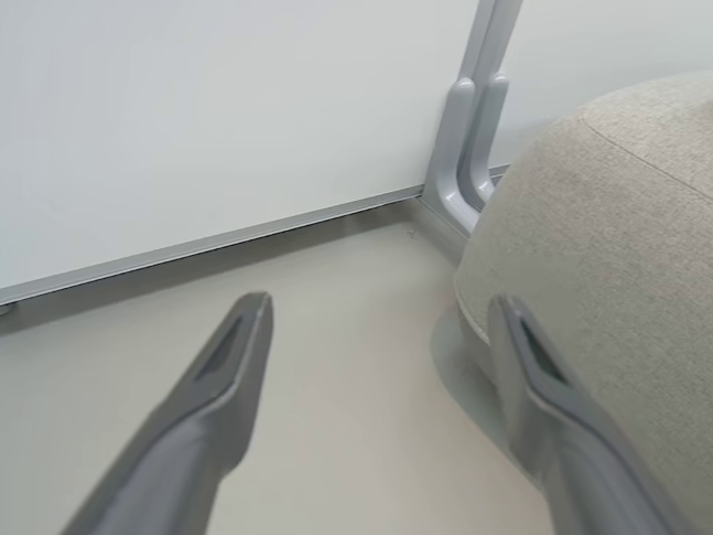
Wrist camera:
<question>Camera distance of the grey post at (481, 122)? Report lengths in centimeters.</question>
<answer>76.3 cm</answer>
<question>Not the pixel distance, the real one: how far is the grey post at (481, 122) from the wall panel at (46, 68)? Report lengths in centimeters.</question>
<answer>54.5 cm</answer>
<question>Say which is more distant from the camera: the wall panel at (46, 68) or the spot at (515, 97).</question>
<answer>The spot at (515, 97)</answer>
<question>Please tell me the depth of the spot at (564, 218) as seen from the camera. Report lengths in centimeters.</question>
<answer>41.9 cm</answer>
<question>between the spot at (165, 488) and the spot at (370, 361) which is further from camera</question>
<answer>The spot at (370, 361)</answer>
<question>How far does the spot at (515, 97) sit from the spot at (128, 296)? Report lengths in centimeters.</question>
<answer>60.1 cm</answer>
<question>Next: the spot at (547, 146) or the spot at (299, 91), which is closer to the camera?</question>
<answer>The spot at (547, 146)</answer>
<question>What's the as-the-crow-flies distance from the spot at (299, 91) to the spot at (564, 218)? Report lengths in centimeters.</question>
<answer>30.2 cm</answer>
